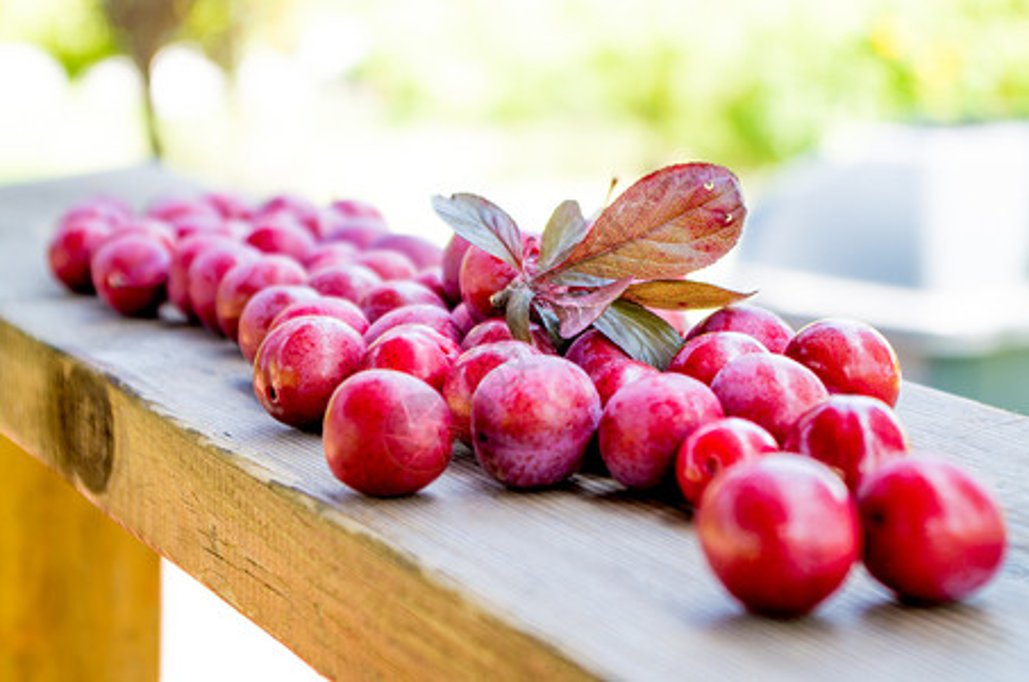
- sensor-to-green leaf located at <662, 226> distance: 0.550m
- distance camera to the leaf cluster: 0.550m
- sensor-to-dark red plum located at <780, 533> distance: 0.430m
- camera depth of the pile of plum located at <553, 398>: 0.501m
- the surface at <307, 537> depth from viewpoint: 0.487m
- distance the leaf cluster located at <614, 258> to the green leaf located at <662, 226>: 0.016m
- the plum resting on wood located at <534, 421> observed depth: 0.496m
